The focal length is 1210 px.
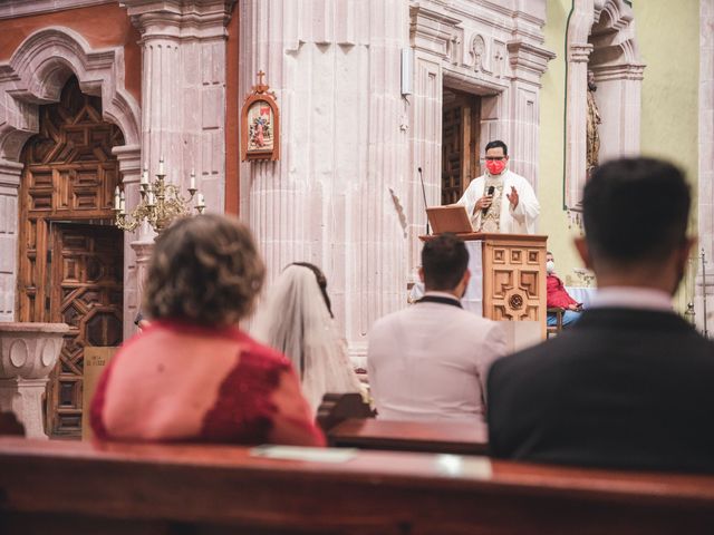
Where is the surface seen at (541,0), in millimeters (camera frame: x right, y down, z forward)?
(2440, -3532, 16047)

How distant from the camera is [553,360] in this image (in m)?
2.64

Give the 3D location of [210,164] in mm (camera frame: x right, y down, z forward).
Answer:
(-1492, -1049, 12344)

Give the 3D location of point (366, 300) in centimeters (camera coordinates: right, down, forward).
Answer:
(9, 32, 1171)

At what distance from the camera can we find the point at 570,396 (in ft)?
8.50

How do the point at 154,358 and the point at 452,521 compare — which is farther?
the point at 154,358

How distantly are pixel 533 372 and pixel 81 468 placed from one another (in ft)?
3.29

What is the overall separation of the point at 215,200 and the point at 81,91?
269 cm

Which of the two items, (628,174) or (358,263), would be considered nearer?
(628,174)

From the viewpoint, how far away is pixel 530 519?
2.27m

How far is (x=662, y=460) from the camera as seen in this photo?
2514 mm

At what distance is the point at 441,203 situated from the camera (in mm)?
14914

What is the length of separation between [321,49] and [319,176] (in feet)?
4.05

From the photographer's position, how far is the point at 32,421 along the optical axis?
1051 cm

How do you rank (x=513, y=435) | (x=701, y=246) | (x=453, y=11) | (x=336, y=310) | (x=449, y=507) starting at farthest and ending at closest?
(x=701, y=246) → (x=453, y=11) → (x=336, y=310) → (x=513, y=435) → (x=449, y=507)

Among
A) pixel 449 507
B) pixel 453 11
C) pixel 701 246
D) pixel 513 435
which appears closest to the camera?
pixel 449 507

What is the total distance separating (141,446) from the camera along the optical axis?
282 centimetres

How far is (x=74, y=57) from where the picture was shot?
13461 millimetres

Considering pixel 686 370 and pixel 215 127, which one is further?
pixel 215 127

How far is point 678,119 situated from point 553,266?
6.03 metres

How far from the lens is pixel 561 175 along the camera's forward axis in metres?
16.8

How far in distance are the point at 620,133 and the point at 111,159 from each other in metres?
8.62

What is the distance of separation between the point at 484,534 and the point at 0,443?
4.03 ft
